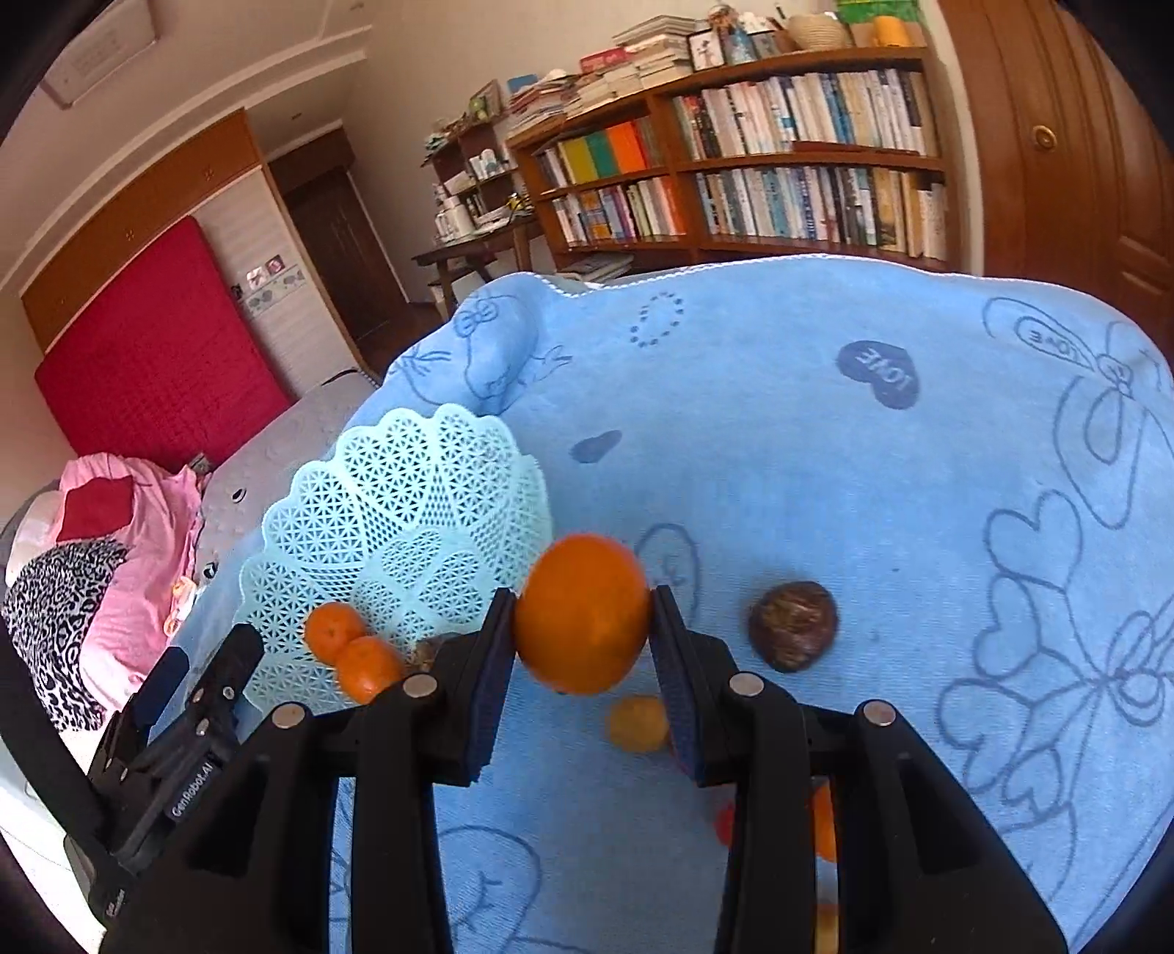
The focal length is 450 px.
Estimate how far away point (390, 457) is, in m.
0.293
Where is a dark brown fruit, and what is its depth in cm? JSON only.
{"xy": [792, 621], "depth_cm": 16.3}
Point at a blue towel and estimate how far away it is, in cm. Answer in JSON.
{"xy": [955, 452], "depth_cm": 19.9}
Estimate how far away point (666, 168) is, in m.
1.132
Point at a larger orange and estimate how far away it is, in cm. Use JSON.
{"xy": [585, 604], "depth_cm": 10.3}
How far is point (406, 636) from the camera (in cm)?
23.9
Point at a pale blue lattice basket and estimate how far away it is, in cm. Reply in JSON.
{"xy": [422, 514], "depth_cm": 29.5}
